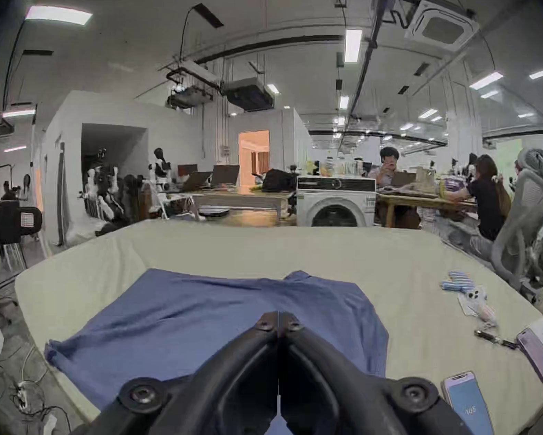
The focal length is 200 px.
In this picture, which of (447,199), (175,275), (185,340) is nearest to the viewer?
(185,340)

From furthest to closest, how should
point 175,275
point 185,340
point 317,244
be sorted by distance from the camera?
point 317,244
point 175,275
point 185,340

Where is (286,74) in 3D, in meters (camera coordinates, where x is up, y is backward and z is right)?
(5.694, -6.506, 0.536)

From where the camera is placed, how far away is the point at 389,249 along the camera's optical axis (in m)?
0.72

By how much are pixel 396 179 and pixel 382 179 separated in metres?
0.13

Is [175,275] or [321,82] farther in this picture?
[321,82]

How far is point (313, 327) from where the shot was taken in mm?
328

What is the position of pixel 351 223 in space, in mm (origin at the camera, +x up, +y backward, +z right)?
(-41, -1388, 602)

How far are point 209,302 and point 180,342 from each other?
5.10 inches

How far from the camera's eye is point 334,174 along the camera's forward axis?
1.47 metres

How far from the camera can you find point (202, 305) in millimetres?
406

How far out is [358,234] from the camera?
94.7 cm

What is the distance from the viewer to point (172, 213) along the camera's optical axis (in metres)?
3.55

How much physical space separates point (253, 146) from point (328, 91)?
4.22 metres

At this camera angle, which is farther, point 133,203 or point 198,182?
point 133,203

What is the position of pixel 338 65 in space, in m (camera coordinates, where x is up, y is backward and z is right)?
(5.770, -5.688, 2.464)

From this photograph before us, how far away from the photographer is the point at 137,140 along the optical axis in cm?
424.3

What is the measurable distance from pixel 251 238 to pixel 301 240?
24.0cm

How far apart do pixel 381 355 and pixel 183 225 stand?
121.8 centimetres

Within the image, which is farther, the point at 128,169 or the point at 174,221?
the point at 128,169

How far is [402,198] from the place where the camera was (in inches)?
46.73

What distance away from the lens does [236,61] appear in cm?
536.7

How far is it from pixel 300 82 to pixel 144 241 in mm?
8503
